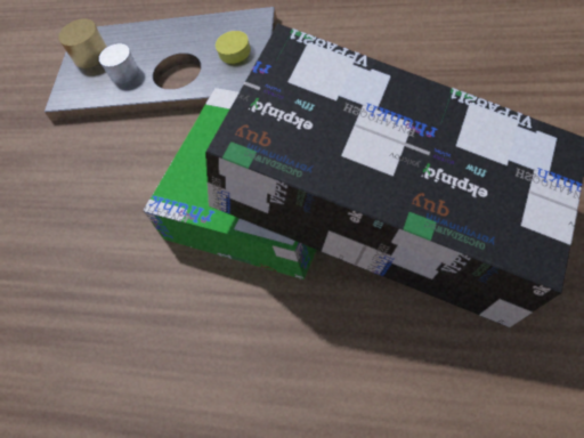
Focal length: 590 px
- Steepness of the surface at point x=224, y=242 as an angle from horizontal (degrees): 90°
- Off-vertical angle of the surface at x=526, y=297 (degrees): 0°
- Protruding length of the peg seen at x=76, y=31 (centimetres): 1.9 centimetres
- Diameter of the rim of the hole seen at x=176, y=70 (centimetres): 3.1 centimetres
